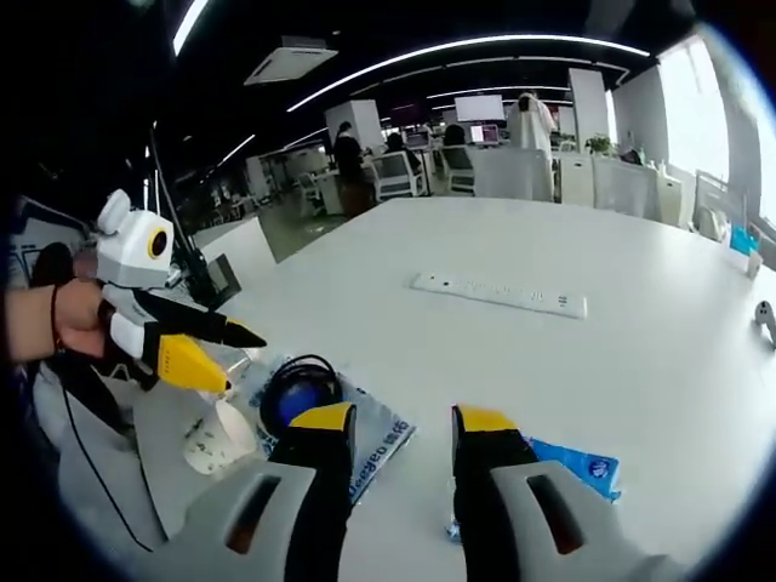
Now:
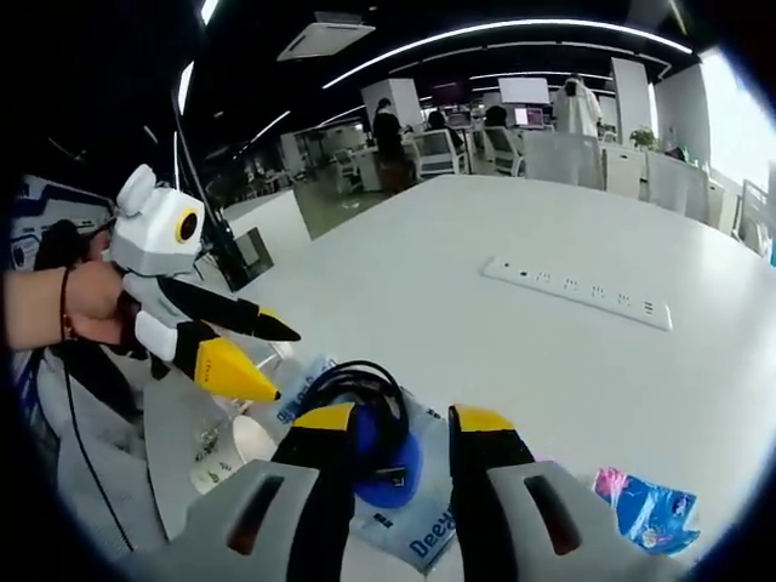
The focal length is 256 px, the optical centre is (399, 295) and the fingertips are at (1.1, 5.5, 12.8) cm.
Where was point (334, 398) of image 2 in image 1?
[290, 386]
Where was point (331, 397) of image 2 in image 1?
[289, 386]
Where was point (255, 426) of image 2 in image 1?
[232, 410]
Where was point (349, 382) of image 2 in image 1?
[302, 373]
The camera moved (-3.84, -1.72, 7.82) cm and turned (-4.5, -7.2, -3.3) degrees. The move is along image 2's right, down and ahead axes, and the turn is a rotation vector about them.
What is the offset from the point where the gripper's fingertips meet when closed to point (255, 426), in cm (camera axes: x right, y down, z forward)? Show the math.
Match in image 1: (232, 410)
Lens distortion: large, but it has little effect on this depth
Corrected for the turn = (232, 410) rotated by (4.5, 7.2, 3.3) degrees = (273, 372)
Disparity in y = 372 - 426 = -54 px
Pixels from centre = 372 - 295 = 77 px
Depth = (focal length * move down - pixels from centre * move ahead) / disparity = (256 * (-1.72) - 77 * 7.82) / (-54) = (-440.32 - 602.14) / (-54) = -1042.46 / (-54) = 19.3 cm
Right of the camera: about -13.8 cm
Down from the camera: about 12.5 cm
From the fingertips = (right, down, depth) - fingertips = (-13.8, 12.5, 19.3) - (1.1, 5.5, 12.8) = (-14.9, 7.0, 6.5) cm
Between the fingers? no
